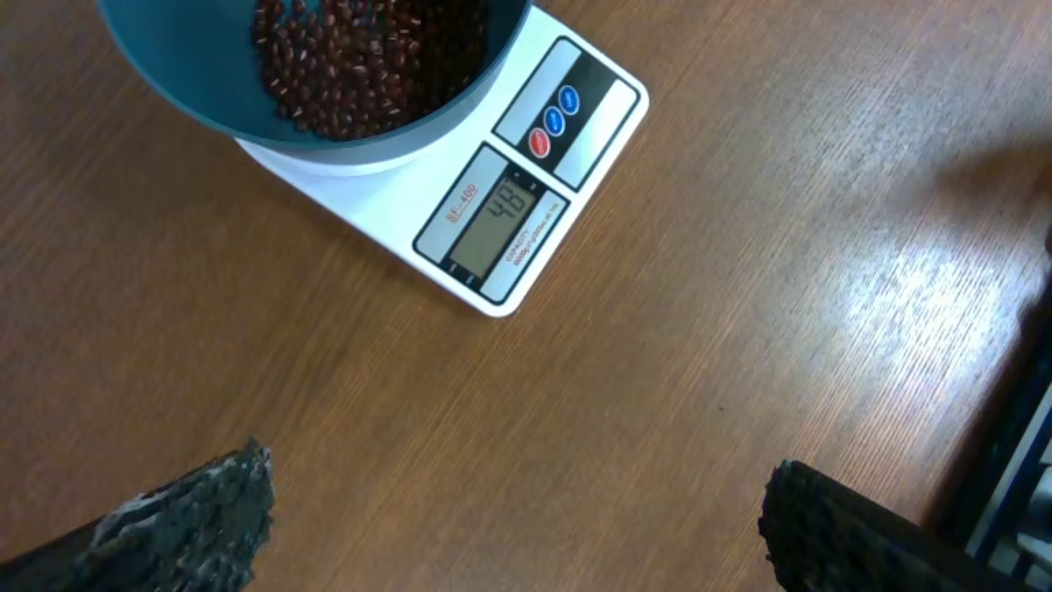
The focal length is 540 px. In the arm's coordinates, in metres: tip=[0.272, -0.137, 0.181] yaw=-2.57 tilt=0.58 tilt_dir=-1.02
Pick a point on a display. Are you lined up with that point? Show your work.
Display: pixel (493, 214)
Where the gripper would land: (519, 405)
Gap right in the image ≈ -0.014 m
Gap up in the image ≈ 0.100 m
Image right, in the arm's axes = (cos(yaw), sin(yaw)) = (cos(-2.57), sin(-2.57)) = (-0.841, -0.541)
Image up, in the arm's axes = (-sin(yaw), cos(yaw)) = (0.541, -0.841)
Move = gap right · image right + gap up · image up = -0.014 · (-0.841, -0.541) + 0.100 · (0.541, -0.841) = (0.066, -0.077) m
New position = tip + move = (0.272, -0.137) + (0.066, -0.077) = (0.338, -0.214) m
Distance to move = √(0.066² + (-0.077)²) = 0.101 m
Lined up (within 0.02 m)? 0.101 ≥ 0.02, so no
